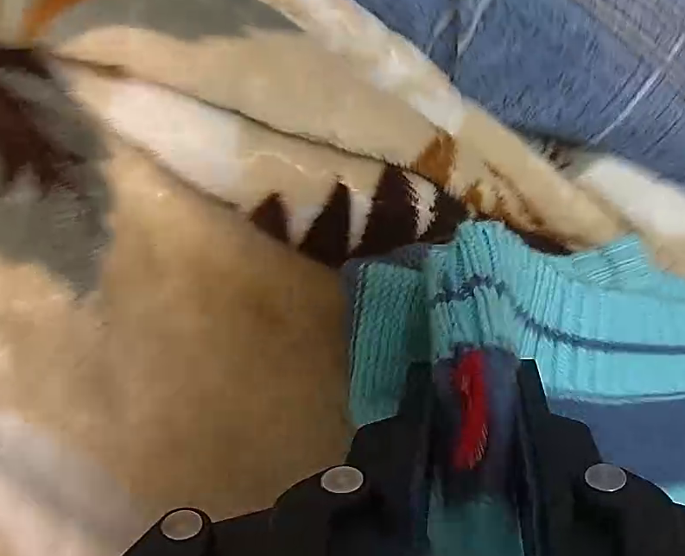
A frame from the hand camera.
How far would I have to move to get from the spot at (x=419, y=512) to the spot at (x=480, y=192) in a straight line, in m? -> approx. 0.104 m
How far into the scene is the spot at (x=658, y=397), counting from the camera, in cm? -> approx. 14.9 cm
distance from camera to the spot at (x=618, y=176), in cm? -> approx. 17.8 cm
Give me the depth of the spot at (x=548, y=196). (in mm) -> approx. 167 mm
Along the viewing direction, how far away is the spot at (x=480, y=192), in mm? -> approx. 154 mm
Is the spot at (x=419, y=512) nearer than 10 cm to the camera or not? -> yes
